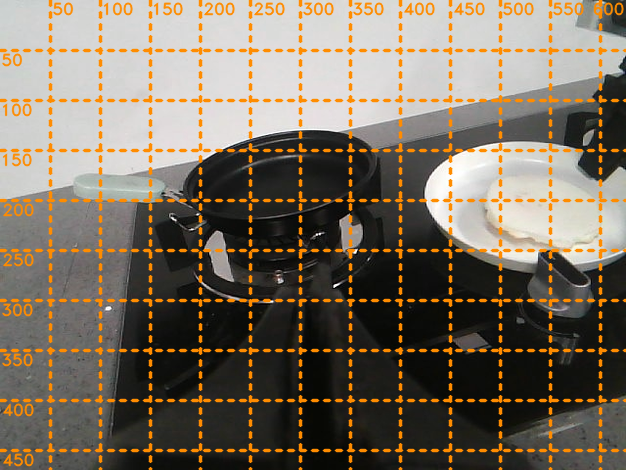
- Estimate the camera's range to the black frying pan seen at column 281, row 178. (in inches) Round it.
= 18
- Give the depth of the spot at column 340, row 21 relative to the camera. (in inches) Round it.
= 25
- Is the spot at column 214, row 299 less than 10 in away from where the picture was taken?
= nope
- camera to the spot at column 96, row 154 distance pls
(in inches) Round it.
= 25
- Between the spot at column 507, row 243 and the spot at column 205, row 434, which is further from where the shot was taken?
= spot at column 507, row 243
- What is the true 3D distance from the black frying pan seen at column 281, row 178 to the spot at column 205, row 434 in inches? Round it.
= 16
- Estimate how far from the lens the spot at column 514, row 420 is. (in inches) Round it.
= 11
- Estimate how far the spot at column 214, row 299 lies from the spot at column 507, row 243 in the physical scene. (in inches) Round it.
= 10
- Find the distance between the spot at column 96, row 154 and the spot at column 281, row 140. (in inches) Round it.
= 12
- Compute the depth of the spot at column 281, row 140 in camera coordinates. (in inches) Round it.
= 19
